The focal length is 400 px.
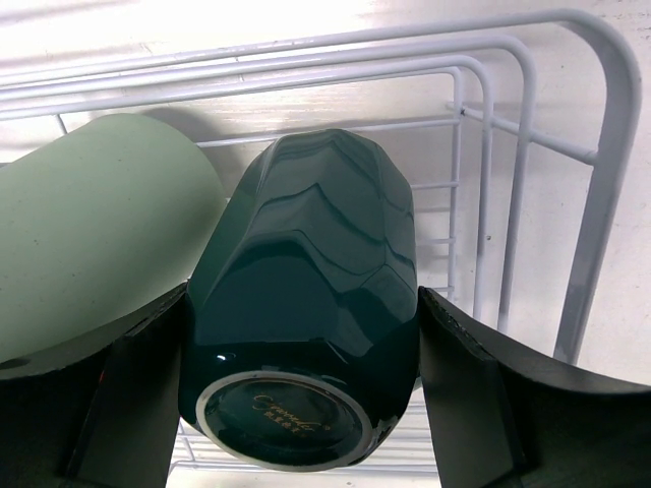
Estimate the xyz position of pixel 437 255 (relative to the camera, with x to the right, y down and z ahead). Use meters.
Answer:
(0.066, 0.005, 0.230)

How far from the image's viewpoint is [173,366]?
118 millimetres

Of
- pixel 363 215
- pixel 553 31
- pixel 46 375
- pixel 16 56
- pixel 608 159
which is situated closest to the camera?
pixel 46 375

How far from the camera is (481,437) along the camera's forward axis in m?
0.09

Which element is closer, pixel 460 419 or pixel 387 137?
pixel 460 419

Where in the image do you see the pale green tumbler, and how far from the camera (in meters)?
(92,224), 0.125 meters

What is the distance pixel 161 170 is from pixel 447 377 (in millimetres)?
132

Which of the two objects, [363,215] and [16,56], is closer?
[363,215]

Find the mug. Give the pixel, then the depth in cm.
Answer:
(305, 254), 10.5 cm

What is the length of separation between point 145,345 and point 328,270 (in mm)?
50

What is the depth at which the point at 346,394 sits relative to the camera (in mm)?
93

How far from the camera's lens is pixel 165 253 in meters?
0.15

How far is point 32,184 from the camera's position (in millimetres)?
123

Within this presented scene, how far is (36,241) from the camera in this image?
11.0cm

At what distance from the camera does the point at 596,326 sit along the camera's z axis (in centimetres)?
23.9

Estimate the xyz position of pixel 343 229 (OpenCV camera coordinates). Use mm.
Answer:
(6, -5, 117)

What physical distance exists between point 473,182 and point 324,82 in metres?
0.09

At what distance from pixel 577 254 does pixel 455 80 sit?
0.12m

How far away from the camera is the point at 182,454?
13.80 inches
